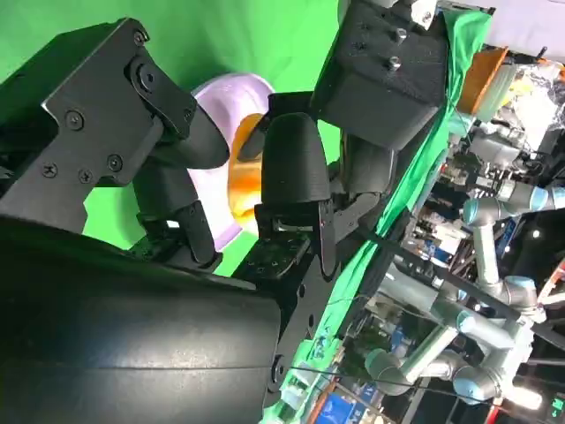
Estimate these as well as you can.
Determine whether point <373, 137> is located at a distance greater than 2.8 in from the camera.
Yes
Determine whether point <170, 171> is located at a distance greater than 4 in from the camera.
Yes
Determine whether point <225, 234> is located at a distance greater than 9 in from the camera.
Yes
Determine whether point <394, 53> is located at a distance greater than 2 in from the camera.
Yes
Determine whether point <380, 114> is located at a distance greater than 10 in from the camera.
No
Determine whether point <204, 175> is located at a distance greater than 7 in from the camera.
Yes
